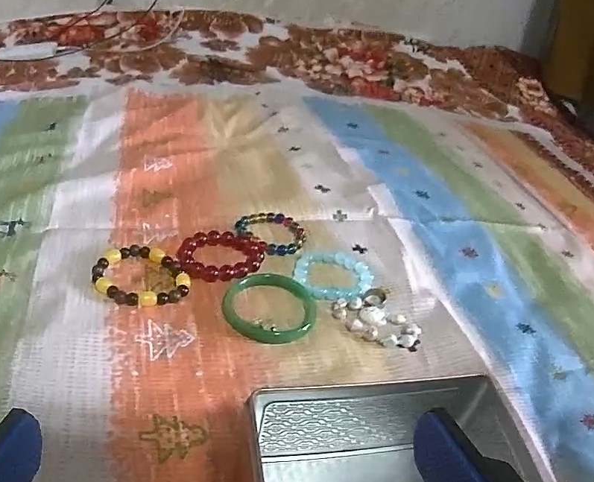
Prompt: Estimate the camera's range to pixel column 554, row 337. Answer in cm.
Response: 40.4 cm.

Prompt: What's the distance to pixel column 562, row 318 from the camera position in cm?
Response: 43.4 cm.

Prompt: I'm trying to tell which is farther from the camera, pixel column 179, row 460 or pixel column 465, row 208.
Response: Pixel column 465, row 208.

